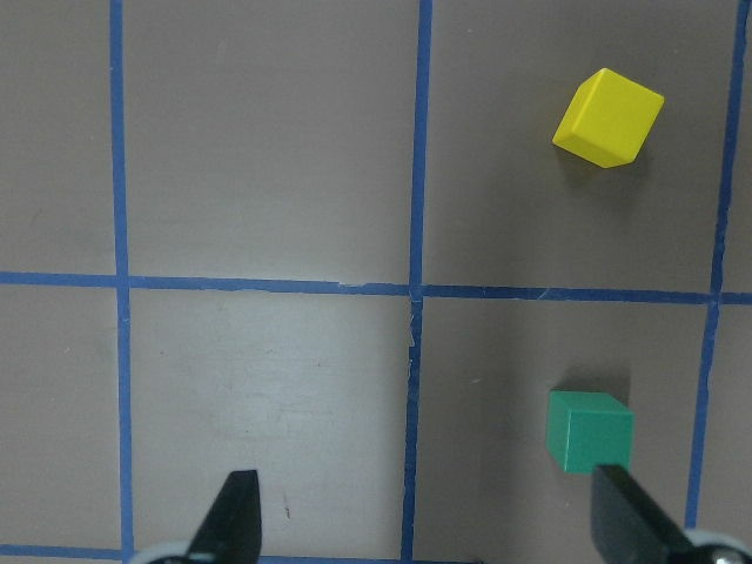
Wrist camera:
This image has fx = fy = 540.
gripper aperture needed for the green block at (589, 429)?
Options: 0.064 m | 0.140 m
0.064 m

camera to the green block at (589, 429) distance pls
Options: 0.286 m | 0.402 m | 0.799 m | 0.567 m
0.402 m

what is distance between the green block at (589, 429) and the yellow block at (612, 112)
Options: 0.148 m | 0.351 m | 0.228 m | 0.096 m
0.228 m

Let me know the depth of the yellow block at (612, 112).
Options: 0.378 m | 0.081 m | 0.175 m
0.378 m

